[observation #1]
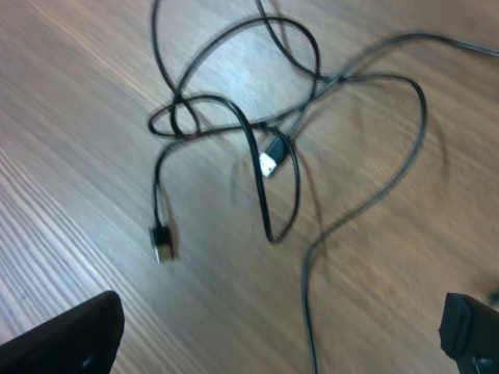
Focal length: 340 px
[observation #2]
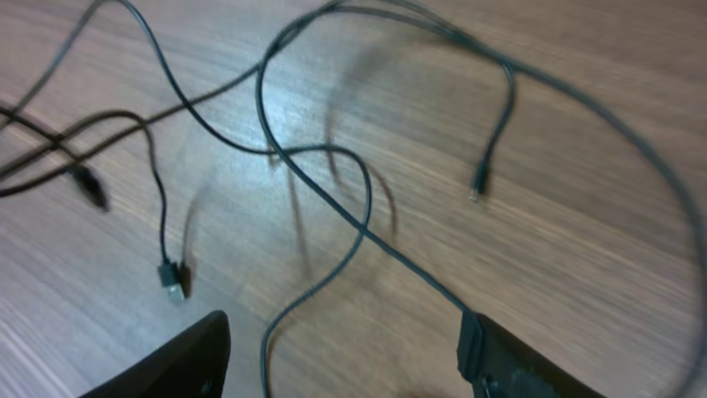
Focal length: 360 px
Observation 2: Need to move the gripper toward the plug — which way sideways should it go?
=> Left.
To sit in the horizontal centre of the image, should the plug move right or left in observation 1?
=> Right.
